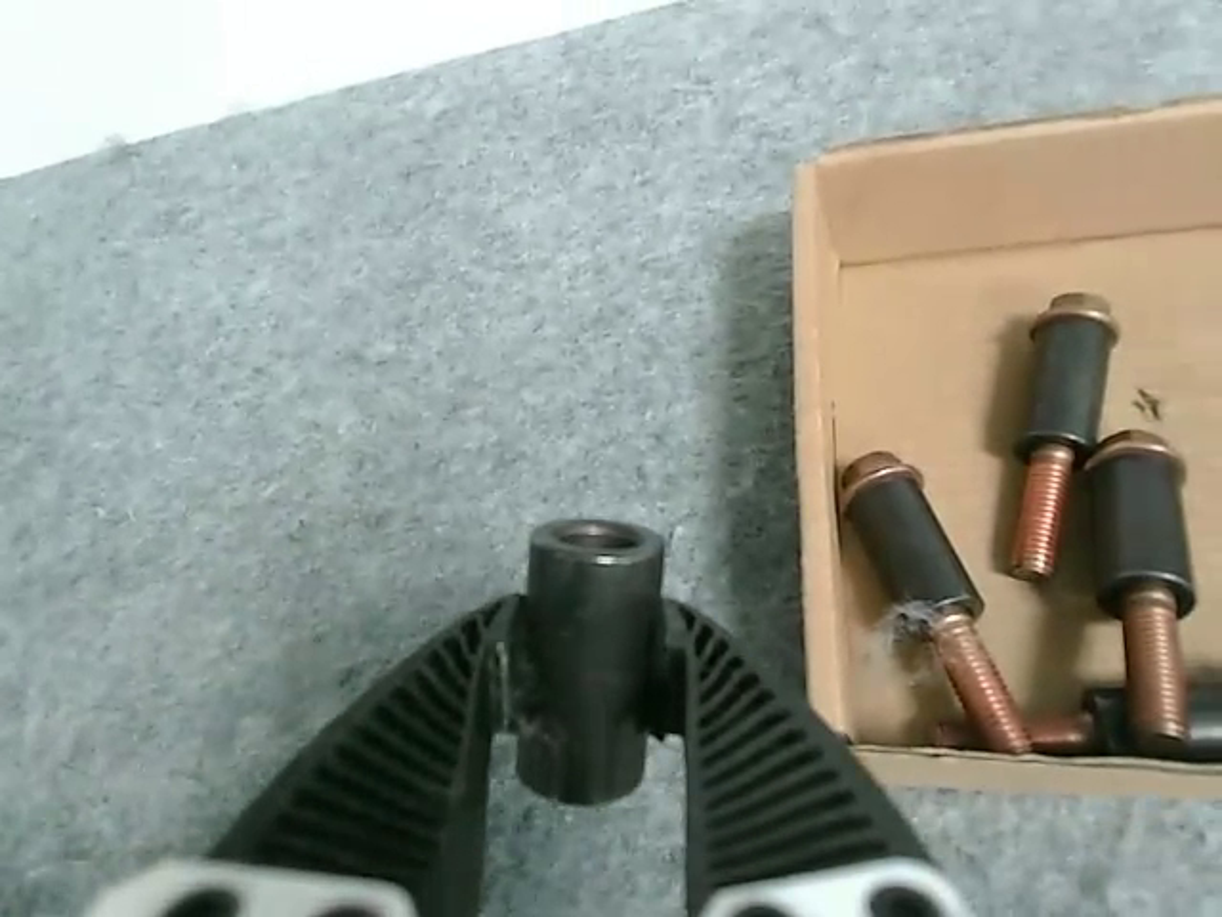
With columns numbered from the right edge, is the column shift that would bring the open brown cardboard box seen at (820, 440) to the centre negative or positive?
positive
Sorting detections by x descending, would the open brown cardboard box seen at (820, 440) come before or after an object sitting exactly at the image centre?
before
